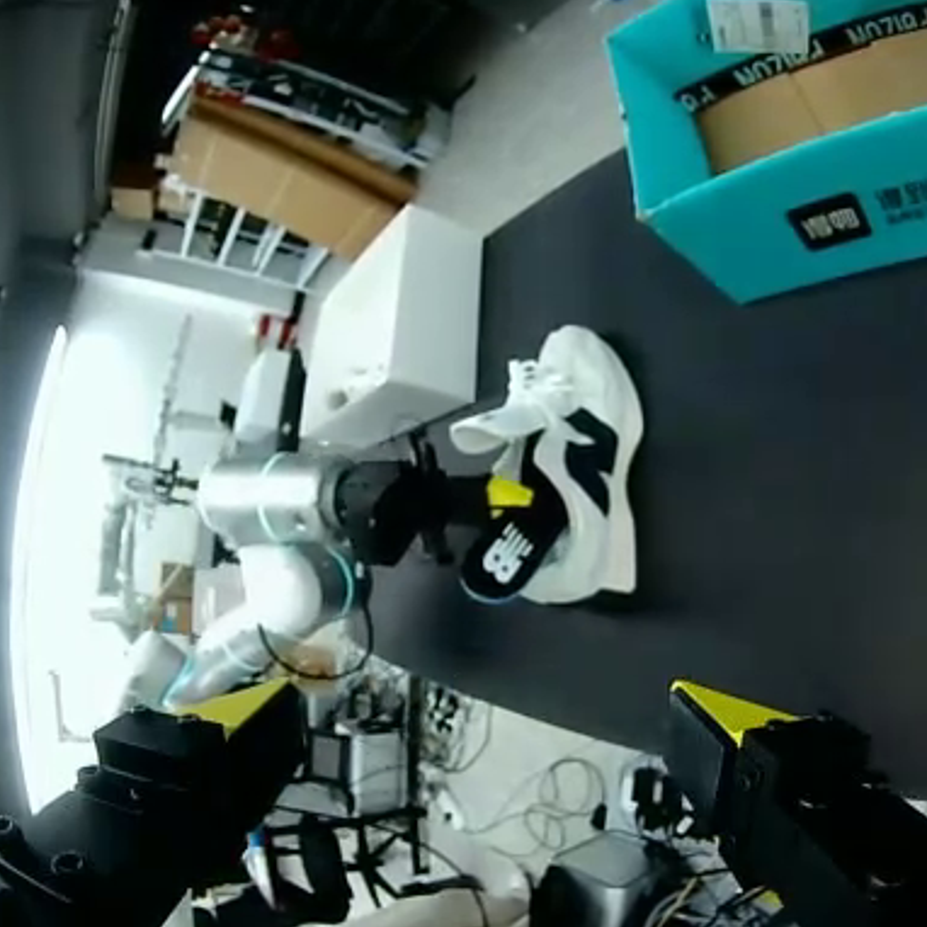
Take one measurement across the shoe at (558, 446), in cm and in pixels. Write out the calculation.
Real span ≈ 24.8 cm
Endpoints: (520, 362), (623, 590)
Span in the image = √((623 - 520)² + (590 - 362)²) = 250 px
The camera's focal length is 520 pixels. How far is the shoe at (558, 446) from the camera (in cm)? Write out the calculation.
Distance from the camera = focal length × real span / span in the image = 520 × 24.8 / 250 = 51.6 cm
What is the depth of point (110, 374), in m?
3.95
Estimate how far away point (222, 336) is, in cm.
474.1
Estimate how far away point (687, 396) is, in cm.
44.7
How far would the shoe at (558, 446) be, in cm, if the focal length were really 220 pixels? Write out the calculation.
Distance from the camera = focal length × real span / span in the image = 220 × 24.8 / 250 = 21.8 cm
